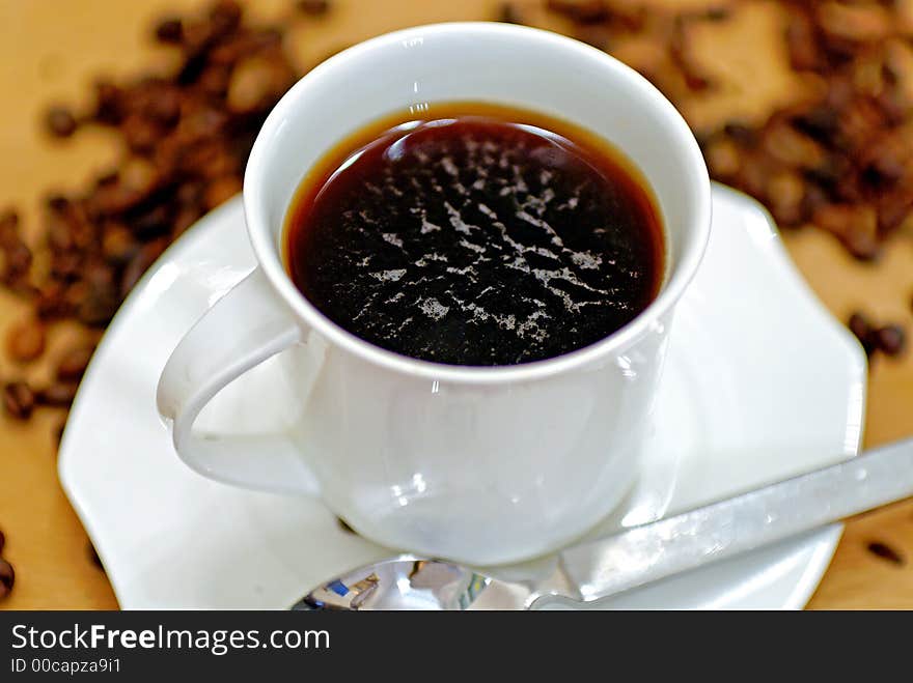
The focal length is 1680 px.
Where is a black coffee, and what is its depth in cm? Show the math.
Location: (476, 237)
Edges: (286, 231), (660, 244)
Size in the image = sqrt((660 - 286)**2 + (244 - 231)**2) = 374 px
Real size ~ 6.6 cm
Depth = focal length * real size / size in the image = 1680 * 6.6 / 374 = 29.6 cm
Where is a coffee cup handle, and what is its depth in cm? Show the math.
Location: (217, 368)
Edges: (227, 293), (238, 484)
Size in the image = sqrt((238 - 227)**2 + (484 - 293)**2) = 191 px
Real size ~ 3.1 cm
Depth = focal length * real size / size in the image = 1680 * 3.1 / 191 = 27.3 cm
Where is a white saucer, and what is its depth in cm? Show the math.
Location: (283, 546)
Edges: (59, 472), (862, 397)
Size in the image = sqrt((862 - 59)**2 + (472 - 397)**2) = 806 px
Real size ~ 16.1 cm
Depth = focal length * real size / size in the image = 1680 * 16.1 / 806 = 33.6 cm
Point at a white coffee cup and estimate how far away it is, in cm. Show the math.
Location: (440, 413)
Edges: (365, 533), (548, 35)
Size in the image = sqrt((548 - 365)**2 + (533 - 35)**2) = 531 px
Real size ~ 9.2 cm
Depth = focal length * real size / size in the image = 1680 * 9.2 / 531 = 29.1 cm
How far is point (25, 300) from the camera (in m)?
0.391
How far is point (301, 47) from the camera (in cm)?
44.7
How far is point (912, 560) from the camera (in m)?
0.352
